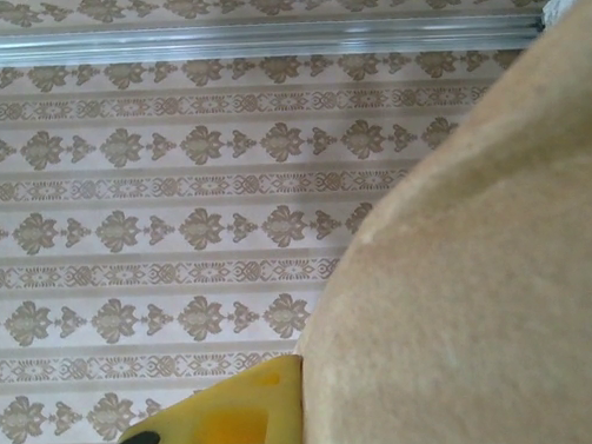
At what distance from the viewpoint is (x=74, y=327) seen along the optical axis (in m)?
0.732

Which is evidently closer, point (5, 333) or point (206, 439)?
point (206, 439)

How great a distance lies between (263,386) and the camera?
77mm

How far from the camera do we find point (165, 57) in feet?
2.571

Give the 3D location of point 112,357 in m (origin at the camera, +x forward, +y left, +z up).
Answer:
(0.725, 0.285, -0.210)

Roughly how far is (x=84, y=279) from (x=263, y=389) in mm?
748

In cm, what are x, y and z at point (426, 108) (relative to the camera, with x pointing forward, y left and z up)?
(76.8, -22.2, 19.2)

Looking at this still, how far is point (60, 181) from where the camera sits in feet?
2.504

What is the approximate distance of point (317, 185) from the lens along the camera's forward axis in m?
0.755

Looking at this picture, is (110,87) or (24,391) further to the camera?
(110,87)

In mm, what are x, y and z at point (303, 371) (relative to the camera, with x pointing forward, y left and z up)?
(81, -1, -26)

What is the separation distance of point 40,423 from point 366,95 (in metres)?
0.732

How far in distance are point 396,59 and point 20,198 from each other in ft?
2.217

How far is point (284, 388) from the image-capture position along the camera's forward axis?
0.076 metres

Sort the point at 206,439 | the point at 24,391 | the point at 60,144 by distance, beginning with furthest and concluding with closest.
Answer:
the point at 60,144 > the point at 24,391 > the point at 206,439

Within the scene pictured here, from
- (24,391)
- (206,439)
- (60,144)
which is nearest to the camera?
(206,439)

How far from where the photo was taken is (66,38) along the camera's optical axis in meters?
0.761

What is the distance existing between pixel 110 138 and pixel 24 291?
0.924 feet

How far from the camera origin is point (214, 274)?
2.427 feet

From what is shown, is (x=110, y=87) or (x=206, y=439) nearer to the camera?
(x=206, y=439)

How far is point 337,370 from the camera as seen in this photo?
0.074 metres

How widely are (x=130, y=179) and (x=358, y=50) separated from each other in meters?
0.445

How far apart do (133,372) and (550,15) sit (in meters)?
0.848
